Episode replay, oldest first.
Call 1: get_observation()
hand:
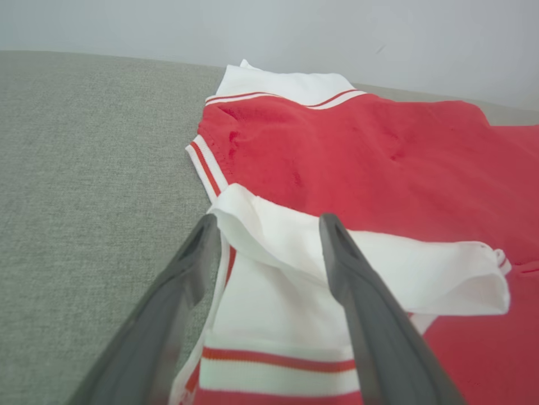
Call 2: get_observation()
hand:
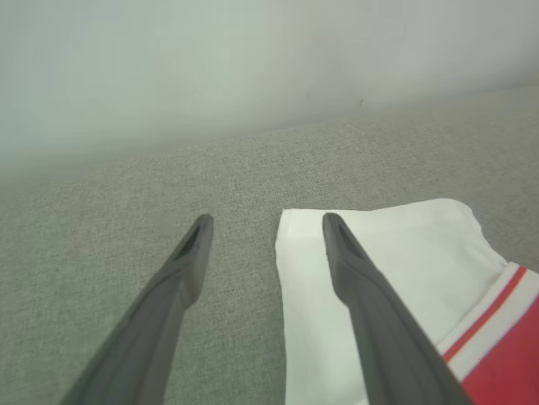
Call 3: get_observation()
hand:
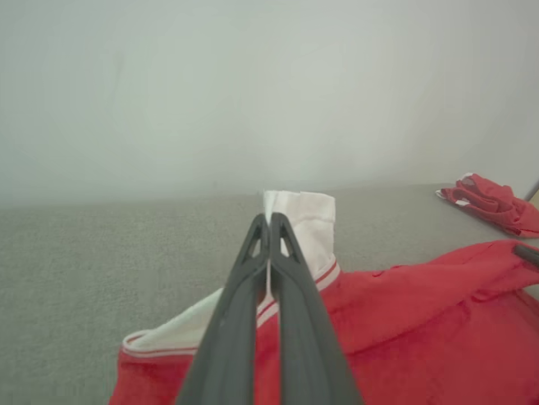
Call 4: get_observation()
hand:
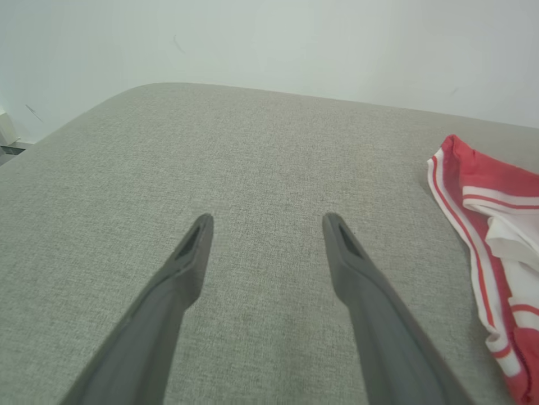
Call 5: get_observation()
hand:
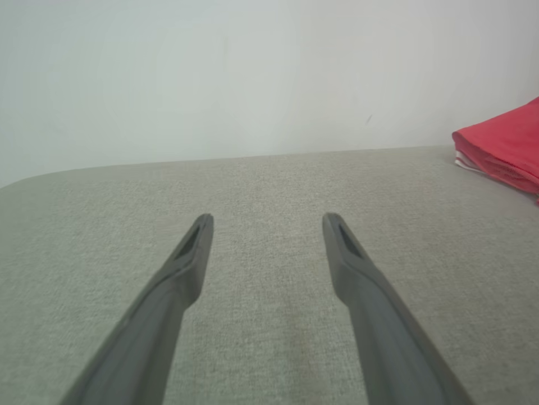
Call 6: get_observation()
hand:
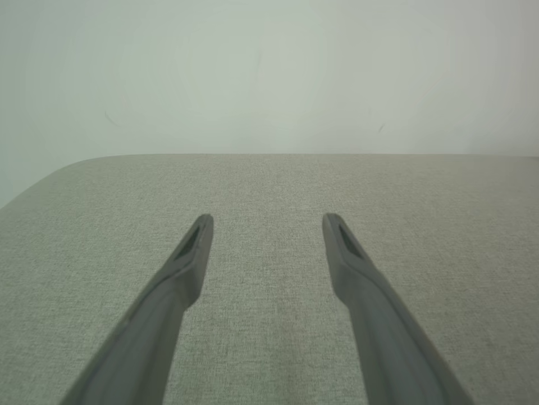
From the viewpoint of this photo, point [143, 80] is 55.0 centimetres away.
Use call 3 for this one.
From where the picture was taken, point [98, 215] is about 32.4 centimetres away.
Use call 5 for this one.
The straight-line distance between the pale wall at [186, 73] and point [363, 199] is 38.0 centimetres.
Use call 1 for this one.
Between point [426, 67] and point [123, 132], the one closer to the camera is point [123, 132].
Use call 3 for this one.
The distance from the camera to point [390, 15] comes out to 49.2 centimetres.
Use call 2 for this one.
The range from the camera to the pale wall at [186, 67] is 30.4 centimetres.
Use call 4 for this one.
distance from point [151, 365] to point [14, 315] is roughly 15.0 centimetres
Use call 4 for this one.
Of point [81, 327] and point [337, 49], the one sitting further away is point [337, 49].
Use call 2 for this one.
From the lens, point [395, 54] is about 37.6 centimetres away.
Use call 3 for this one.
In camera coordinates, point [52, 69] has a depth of 34.4 centimetres.
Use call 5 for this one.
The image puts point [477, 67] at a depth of 52.6 centimetres.
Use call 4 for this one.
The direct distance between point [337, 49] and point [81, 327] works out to 60.2 centimetres.
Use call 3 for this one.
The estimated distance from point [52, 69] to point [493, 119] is 98.4 centimetres.
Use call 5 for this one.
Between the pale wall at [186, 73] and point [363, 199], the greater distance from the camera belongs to the pale wall at [186, 73].
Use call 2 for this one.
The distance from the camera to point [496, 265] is 18.6 centimetres.
